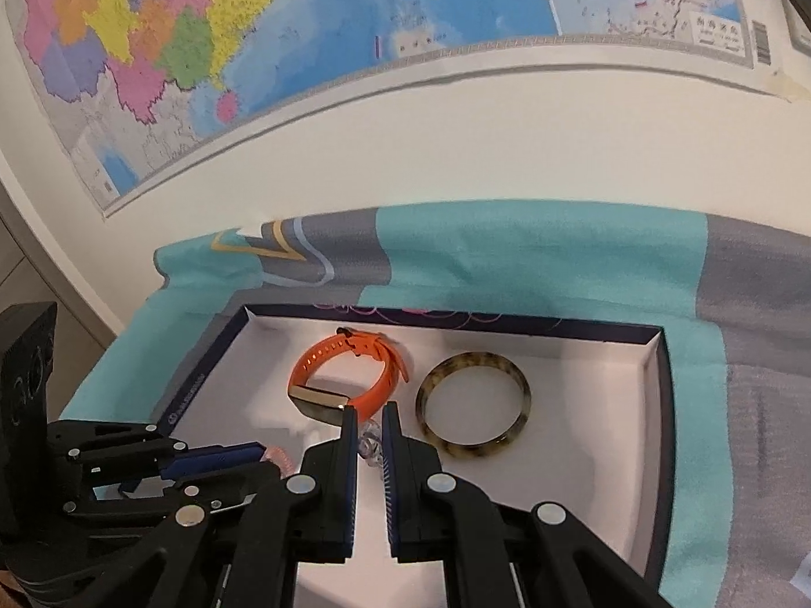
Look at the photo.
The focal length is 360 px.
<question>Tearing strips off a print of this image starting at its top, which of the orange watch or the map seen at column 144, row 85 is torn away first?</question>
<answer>the map</answer>
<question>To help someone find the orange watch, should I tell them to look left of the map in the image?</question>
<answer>no</answer>
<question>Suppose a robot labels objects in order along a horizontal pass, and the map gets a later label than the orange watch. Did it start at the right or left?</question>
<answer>right</answer>
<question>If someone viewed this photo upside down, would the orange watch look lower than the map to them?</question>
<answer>no</answer>
